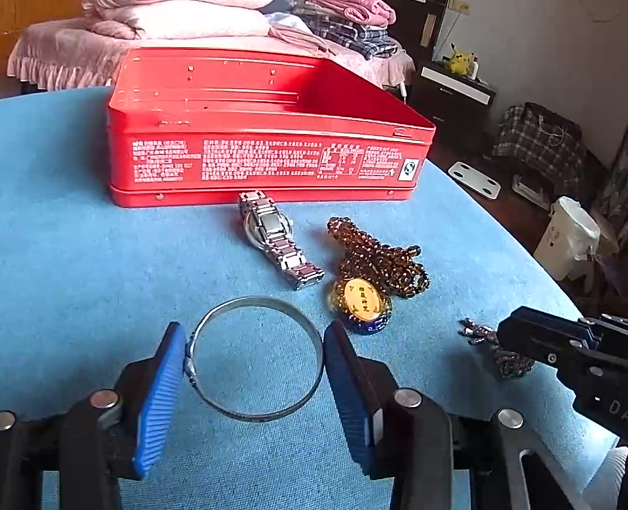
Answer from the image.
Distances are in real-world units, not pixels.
Measured point to point, the spot at pixel (527, 156) and the spot at pixel (27, 364) are 232.6 cm apart.
Between the spot at pixel (297, 452) and the spot at pixel (1, 249), the lens is nearest to the spot at pixel (297, 452).
Between the spot at pixel (297, 452) and the spot at pixel (79, 82), the distance is 137.9 cm.
